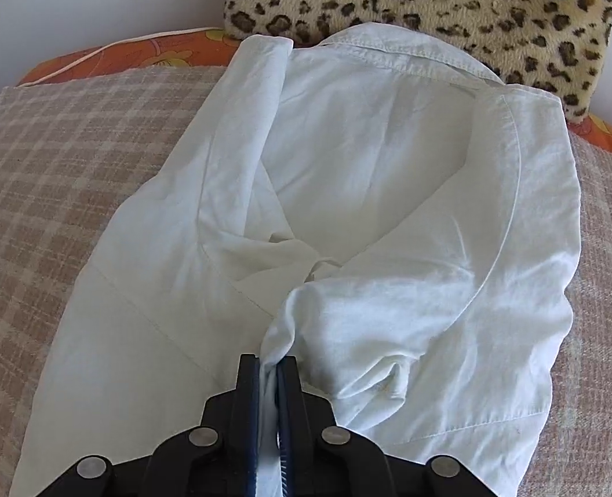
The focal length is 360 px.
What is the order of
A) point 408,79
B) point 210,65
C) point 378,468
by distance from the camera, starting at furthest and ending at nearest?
point 210,65
point 408,79
point 378,468

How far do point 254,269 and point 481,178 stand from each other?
12.6 centimetres

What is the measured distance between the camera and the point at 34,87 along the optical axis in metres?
0.33

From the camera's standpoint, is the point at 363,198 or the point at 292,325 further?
the point at 363,198

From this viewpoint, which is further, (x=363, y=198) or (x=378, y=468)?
(x=363, y=198)

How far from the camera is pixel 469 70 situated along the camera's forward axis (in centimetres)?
23.9

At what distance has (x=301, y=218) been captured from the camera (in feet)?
0.61

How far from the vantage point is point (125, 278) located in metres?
0.15

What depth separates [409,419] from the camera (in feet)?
0.40

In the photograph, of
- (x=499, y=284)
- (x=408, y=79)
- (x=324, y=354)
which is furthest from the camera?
(x=408, y=79)

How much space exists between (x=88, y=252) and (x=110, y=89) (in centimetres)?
19.2

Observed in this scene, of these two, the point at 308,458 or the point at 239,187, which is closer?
the point at 308,458

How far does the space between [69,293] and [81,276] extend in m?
0.04

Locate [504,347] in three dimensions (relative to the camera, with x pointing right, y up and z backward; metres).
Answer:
(0.088, -0.040, -0.135)

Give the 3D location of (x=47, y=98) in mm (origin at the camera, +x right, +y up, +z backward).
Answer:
(-285, 182, -304)

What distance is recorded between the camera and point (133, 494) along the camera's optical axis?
2.17 inches

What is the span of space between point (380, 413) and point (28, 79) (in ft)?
1.90

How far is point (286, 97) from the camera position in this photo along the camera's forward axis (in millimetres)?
232

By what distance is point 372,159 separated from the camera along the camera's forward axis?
0.663 ft

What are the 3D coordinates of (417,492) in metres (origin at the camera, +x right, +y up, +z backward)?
(0.026, -0.051, -0.061)

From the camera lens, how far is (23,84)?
1.100ft

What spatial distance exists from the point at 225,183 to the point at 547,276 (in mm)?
165

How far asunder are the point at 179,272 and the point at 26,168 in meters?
0.23
